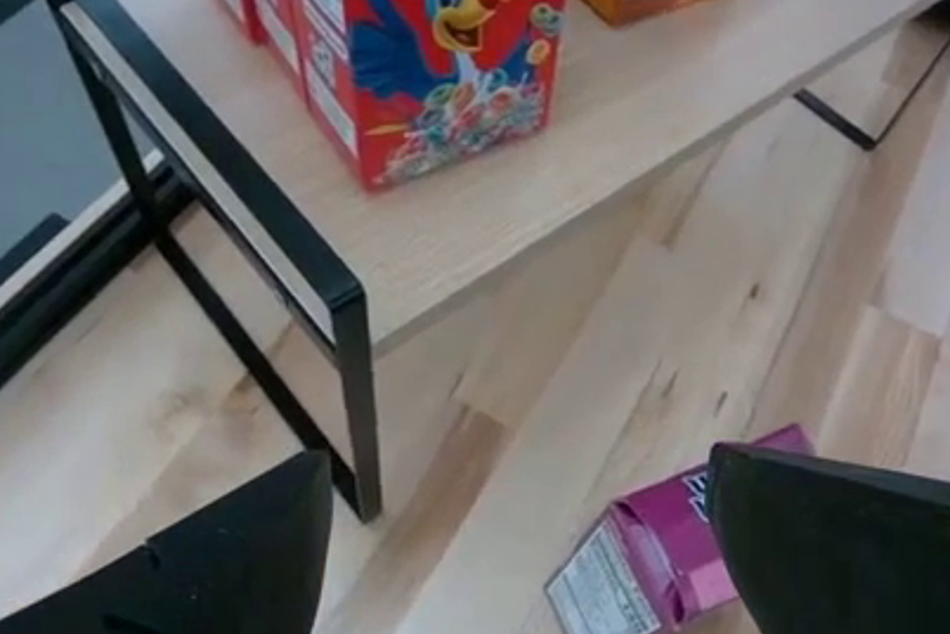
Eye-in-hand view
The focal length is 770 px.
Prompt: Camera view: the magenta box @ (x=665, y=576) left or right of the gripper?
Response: Pretty sure it's right.

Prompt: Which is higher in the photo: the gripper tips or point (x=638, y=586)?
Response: The gripper tips are higher in the photo.

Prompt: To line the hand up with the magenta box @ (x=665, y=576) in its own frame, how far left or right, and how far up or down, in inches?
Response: Go 2.2 in right and 3.4 in down.

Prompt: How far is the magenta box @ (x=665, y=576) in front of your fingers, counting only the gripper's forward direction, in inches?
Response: 3.8 in from the fingertips.

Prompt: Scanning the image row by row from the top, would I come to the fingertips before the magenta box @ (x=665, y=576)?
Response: Yes.

